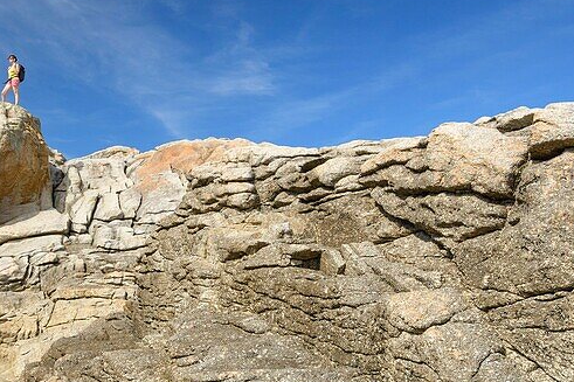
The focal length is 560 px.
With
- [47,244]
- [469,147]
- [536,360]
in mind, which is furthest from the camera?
[47,244]

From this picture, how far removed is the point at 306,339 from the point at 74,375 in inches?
257

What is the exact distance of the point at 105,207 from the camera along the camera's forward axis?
24065mm

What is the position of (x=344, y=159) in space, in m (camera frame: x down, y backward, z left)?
(-0.87, -16.48, -1.51)

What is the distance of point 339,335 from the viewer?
1330cm

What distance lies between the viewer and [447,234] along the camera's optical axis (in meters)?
13.4

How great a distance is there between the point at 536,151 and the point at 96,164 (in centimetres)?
2004

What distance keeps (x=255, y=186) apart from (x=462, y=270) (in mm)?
7818

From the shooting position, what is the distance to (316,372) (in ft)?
40.9

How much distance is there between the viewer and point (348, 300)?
531 inches

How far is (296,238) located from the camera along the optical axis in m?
16.1

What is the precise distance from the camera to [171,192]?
24.2m

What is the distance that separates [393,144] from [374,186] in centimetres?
170

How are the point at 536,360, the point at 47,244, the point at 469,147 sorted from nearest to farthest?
the point at 536,360, the point at 469,147, the point at 47,244

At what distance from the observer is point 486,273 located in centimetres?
1256

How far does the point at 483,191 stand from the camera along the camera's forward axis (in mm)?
13058

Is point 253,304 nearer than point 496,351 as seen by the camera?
No

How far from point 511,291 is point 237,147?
44.6 feet

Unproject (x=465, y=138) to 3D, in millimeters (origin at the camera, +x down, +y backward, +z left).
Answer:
(-1189, -13826, -4013)

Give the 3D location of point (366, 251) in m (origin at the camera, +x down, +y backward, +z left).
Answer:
(1.55, -14.53, -1.89)

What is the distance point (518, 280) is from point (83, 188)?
1934cm

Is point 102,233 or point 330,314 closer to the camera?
point 330,314

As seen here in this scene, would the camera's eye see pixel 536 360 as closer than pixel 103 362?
Yes
